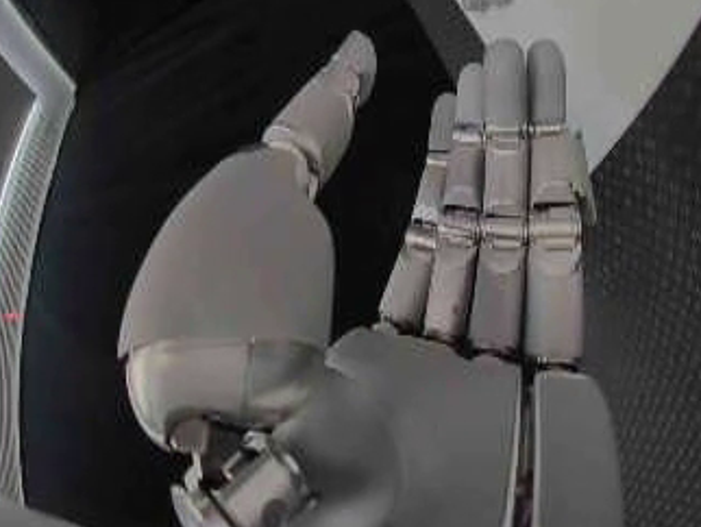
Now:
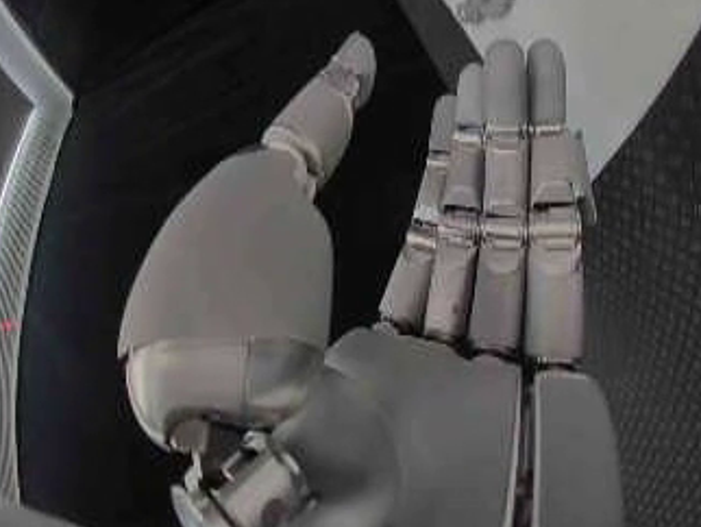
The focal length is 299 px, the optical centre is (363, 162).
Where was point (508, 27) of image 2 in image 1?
[511, 15]
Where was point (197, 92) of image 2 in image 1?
[200, 81]
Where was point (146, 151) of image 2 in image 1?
[150, 140]
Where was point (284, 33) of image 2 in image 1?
[287, 21]
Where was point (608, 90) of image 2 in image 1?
[611, 78]
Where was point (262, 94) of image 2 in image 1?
[265, 82]
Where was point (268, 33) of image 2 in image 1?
[272, 21]
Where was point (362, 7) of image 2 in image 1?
out of view
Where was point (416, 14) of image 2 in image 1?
[420, 1]
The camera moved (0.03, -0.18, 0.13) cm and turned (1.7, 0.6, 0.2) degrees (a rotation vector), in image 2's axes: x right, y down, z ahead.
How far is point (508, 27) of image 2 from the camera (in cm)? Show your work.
Match in image 1: (511, 15)
Lens distortion: too large to triangulate
Estimated depth ≈ 22.0 cm
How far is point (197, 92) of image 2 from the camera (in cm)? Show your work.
Match in image 1: (200, 81)
Lens distortion: too large to triangulate
Estimated depth ≈ 101.1 cm
